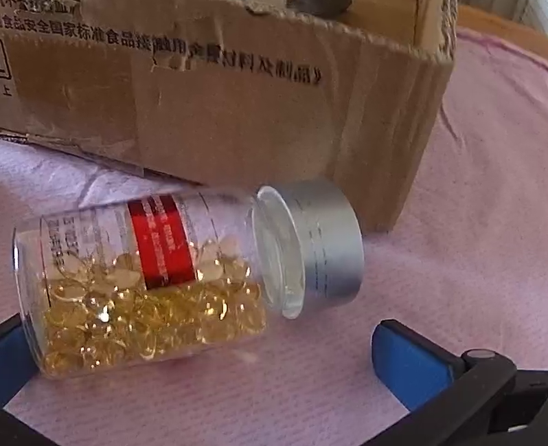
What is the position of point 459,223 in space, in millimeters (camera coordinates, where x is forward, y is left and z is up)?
(201, -77, -1)

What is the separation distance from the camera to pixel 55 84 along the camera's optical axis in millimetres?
171

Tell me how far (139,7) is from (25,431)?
0.12 metres

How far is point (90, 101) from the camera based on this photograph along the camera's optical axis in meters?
0.17

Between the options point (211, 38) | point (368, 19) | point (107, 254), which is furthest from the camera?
point (368, 19)

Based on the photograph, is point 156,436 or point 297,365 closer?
point 156,436

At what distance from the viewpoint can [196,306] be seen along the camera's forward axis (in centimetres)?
12.5

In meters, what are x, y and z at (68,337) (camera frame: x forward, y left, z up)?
(0.110, 0.047, -0.027)

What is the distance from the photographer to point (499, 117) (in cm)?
25.9

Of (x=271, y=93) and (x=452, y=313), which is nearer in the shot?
(x=271, y=93)

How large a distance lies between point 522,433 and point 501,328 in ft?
0.38

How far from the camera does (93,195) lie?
185 mm

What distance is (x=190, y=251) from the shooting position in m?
0.12

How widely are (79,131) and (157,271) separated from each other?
0.10 meters

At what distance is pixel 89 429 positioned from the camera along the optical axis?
0.13 meters

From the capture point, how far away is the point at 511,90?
28.1 centimetres

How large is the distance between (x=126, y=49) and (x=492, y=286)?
15.5 centimetres

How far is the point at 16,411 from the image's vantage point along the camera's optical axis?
0.418 ft

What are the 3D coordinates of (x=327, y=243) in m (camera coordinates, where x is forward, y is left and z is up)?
(0.136, -0.014, -0.005)

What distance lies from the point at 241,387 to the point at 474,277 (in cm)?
9.7

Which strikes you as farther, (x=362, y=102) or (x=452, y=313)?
(x=452, y=313)

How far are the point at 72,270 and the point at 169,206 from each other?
0.03m

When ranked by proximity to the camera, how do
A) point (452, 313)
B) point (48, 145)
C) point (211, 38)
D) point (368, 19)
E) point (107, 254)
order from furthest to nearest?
point (368, 19) → point (48, 145) → point (452, 313) → point (211, 38) → point (107, 254)
